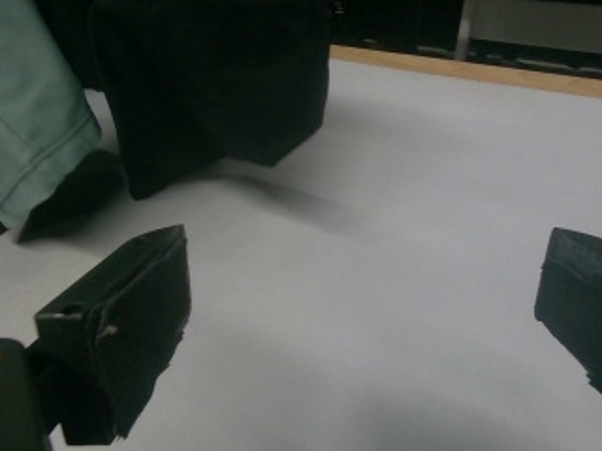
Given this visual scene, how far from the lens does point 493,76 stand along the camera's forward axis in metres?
0.436

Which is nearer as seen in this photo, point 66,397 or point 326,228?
point 66,397

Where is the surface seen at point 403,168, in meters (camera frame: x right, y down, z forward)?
(0.073, -0.040, 0.285)

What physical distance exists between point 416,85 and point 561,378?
11.48 inches

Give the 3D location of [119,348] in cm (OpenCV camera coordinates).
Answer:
(-2.9, 2.0, 6.8)

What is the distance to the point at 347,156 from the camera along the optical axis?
0.984 ft

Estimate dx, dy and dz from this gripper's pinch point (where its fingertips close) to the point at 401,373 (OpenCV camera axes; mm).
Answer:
(30, 56, 64)

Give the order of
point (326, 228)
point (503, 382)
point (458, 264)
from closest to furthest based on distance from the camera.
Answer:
point (503, 382)
point (458, 264)
point (326, 228)

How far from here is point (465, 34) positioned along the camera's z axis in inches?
58.76

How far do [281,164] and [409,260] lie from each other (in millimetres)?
125

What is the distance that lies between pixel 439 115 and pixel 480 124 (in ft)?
0.112

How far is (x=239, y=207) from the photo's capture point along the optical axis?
26.6 cm

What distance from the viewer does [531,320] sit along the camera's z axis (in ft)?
0.619

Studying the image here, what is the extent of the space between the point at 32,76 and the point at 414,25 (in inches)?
66.79

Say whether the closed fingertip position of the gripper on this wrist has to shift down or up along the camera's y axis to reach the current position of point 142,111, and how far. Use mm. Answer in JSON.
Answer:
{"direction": "up", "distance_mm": 70}

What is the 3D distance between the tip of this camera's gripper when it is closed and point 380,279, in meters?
0.108

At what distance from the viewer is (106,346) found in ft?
0.212

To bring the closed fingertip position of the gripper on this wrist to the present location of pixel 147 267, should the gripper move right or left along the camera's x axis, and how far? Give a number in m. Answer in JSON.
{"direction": "left", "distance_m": 0.042}

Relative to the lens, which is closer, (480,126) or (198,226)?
(198,226)

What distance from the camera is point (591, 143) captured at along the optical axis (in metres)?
0.292

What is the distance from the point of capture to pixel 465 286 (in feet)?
0.677

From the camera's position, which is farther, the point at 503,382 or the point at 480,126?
the point at 480,126

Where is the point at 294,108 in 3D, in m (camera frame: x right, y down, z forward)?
(-0.003, -0.060, 0.209)

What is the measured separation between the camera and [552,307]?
3.26 inches

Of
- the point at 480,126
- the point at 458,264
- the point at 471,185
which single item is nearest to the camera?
the point at 458,264

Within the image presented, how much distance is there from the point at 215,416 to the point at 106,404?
0.375ft
